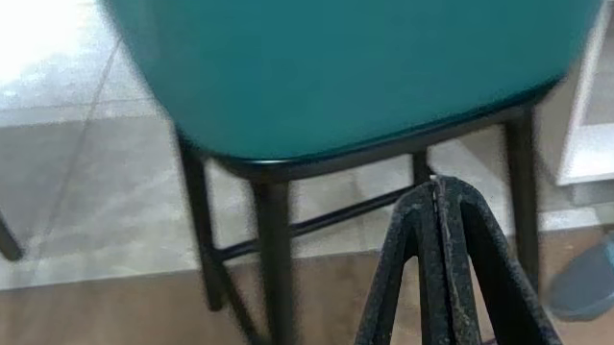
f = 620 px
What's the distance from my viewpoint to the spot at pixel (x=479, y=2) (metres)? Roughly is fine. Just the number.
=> 0.41
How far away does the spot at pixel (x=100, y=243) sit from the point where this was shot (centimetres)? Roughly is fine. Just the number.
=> 122
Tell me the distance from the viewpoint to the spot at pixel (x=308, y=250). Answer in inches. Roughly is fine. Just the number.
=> 45
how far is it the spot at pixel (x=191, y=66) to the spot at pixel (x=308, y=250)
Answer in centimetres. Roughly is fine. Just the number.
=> 77
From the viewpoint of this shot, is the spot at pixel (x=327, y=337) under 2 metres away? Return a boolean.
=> true
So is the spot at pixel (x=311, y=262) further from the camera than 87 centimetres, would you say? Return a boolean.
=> true
